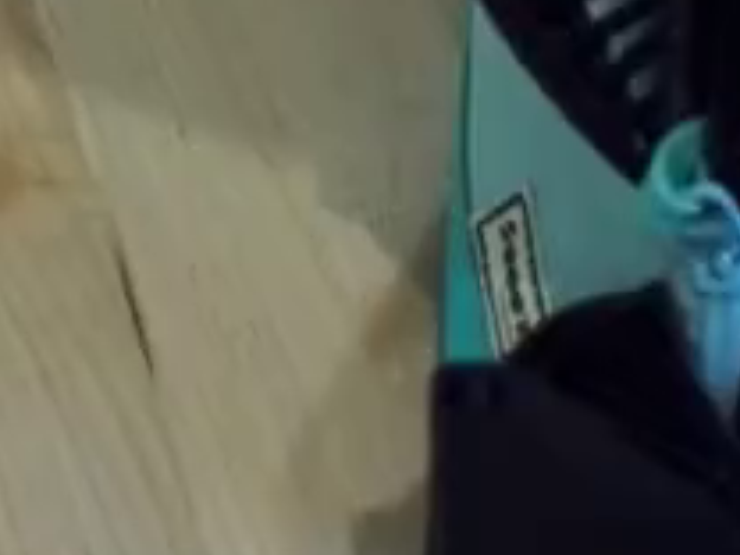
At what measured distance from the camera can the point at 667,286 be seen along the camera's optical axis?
0.594 feet

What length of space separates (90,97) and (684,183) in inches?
6.89

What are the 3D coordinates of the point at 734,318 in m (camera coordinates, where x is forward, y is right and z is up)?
(0.180, 0.051, -0.006)

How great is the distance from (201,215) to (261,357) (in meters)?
0.037

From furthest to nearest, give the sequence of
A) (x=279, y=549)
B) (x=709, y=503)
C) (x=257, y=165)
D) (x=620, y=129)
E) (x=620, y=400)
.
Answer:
(x=257, y=165) > (x=279, y=549) > (x=620, y=129) > (x=620, y=400) > (x=709, y=503)

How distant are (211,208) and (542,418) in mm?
156

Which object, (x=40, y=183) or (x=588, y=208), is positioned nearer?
(x=588, y=208)

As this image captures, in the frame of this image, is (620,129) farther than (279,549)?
No

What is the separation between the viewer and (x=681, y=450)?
15.4 centimetres

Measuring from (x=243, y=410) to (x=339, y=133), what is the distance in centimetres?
6.9

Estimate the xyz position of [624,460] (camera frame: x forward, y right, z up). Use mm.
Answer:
(149, 29, -21)

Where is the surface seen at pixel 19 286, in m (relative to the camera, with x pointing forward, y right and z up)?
(0.292, -0.078, -0.002)

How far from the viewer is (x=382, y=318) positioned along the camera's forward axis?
287 mm

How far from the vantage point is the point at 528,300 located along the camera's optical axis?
0.702 feet

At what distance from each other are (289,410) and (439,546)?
14.2cm

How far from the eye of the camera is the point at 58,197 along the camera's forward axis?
0.983 ft

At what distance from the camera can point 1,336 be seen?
28.8 centimetres

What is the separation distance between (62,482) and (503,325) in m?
0.110

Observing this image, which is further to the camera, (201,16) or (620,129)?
(201,16)

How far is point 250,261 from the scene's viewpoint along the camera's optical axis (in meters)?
0.293

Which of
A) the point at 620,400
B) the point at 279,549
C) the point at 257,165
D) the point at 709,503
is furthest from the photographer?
the point at 257,165

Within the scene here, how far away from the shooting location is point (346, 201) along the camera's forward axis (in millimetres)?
297

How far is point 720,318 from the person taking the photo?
0.180 m
